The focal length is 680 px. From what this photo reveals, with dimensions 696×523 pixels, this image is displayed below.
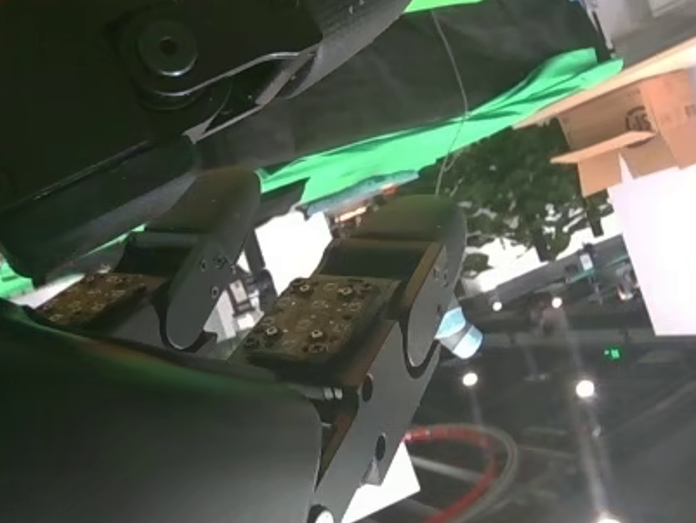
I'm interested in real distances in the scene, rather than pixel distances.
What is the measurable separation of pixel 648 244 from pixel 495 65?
6.270 feet

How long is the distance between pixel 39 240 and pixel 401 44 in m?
1.13

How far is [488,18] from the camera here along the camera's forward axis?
1.20 metres

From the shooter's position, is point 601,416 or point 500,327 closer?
point 601,416

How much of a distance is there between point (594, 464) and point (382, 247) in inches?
195.00

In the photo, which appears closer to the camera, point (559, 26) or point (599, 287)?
point (559, 26)

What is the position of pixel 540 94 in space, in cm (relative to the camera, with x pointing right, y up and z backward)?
(36.3, 31.5, -126.1)

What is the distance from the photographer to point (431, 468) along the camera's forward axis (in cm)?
532.3

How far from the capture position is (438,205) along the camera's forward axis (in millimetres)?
137

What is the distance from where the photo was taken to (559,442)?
4.95 m

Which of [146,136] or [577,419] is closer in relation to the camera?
[146,136]

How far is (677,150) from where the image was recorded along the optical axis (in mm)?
2289

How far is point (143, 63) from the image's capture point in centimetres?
7.7

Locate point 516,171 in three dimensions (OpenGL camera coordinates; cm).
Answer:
(115.5, 62.3, -463.2)

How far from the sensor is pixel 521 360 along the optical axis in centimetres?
601.9

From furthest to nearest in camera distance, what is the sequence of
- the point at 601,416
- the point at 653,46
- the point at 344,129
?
the point at 601,416, the point at 653,46, the point at 344,129

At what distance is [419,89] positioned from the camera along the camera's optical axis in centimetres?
113.8

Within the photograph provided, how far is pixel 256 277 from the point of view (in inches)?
39.71

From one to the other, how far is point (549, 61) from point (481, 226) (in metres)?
3.73

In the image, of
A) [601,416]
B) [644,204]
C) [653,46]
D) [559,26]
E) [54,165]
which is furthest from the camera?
[601,416]

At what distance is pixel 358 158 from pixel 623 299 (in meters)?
5.02

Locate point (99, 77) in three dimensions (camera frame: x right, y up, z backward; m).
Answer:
(-0.029, 0.021, -0.077)

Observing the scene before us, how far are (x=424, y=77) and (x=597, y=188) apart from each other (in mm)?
1681
